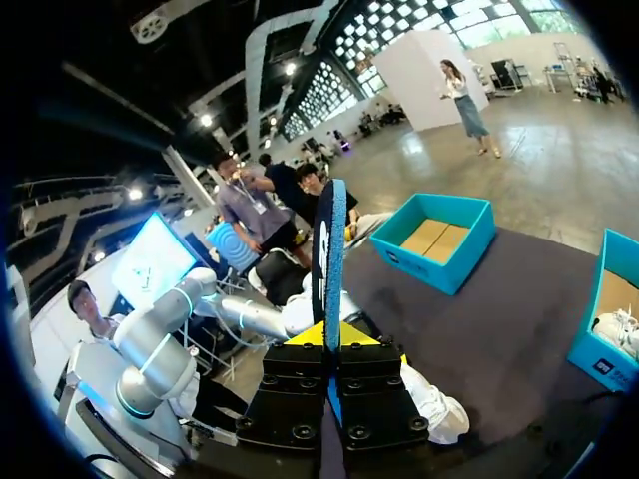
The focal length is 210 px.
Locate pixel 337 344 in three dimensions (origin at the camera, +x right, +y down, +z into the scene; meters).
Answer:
(0.002, 0.047, 0.091)

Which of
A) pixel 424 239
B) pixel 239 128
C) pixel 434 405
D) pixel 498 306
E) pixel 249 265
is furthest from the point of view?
pixel 239 128

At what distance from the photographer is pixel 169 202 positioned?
534.7 cm

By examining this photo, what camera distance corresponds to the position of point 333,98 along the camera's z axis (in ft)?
20.106

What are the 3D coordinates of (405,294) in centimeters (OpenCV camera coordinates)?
(24.4, 16.7, 66.8)

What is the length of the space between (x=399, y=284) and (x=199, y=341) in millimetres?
2904

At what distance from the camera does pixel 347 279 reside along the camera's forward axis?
0.923 meters

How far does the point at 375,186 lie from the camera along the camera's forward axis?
13.006ft

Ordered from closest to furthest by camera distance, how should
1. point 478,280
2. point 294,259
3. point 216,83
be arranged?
1. point 478,280
2. point 294,259
3. point 216,83

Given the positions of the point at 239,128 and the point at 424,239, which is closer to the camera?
the point at 424,239

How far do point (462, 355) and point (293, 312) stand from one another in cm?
45.9

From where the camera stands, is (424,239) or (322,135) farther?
(322,135)

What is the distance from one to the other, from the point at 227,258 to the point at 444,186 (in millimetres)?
3435

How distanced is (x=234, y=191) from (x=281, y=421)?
77.09 inches

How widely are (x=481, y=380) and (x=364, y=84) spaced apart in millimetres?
7745

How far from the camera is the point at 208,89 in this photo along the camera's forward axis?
3.641 metres

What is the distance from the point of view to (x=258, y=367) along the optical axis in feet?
6.147

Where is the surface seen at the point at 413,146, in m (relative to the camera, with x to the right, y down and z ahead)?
(1.981, -2.450, 4.508)

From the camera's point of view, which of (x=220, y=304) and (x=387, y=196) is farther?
(x=387, y=196)

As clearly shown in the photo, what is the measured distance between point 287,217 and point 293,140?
584.1cm

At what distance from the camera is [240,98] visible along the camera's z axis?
482.5cm

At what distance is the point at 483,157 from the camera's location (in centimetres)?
245.0

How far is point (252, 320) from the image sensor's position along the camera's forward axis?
59.2cm
